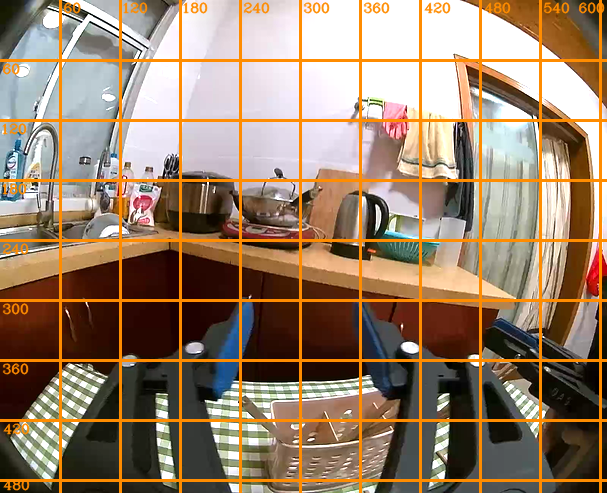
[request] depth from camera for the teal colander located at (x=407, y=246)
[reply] About 81.5 centimetres.
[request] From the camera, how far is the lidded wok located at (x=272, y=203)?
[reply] About 77.8 centimetres.
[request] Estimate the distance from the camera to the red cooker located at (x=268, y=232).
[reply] About 75.2 centimetres.
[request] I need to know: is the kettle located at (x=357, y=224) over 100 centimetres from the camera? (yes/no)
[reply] No.
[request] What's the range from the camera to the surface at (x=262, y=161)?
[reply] About 118.0 centimetres.
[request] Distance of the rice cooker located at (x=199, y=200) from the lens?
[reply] About 80.1 centimetres.
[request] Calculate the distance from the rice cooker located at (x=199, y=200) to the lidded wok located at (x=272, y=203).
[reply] About 28.9 centimetres.
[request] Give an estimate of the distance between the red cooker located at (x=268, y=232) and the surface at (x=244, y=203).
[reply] About 15.8 centimetres.
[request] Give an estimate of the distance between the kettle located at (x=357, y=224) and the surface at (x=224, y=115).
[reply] About 105.5 centimetres.
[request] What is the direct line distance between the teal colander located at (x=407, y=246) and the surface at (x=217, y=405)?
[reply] About 78.3 centimetres.
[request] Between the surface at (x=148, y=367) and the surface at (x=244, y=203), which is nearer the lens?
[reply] The surface at (x=148, y=367).
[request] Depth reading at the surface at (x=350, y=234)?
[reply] About 77.8 centimetres.
